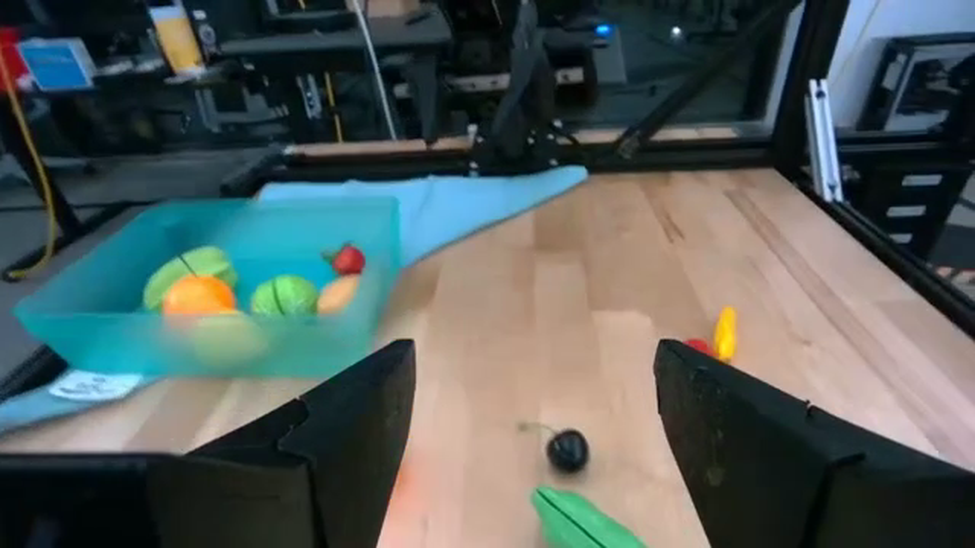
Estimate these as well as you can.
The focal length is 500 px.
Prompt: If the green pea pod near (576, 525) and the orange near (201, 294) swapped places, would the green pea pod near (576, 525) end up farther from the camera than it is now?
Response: Yes.

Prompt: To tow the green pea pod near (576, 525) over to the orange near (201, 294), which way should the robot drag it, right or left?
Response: Left.

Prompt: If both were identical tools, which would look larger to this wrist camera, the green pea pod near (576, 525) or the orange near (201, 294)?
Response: The green pea pod.

